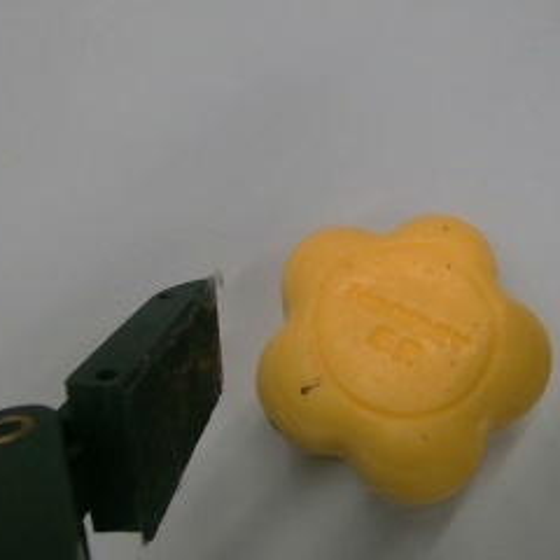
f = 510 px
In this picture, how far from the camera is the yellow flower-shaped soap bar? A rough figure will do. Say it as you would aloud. four inches
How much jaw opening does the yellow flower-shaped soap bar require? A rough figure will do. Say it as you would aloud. two inches
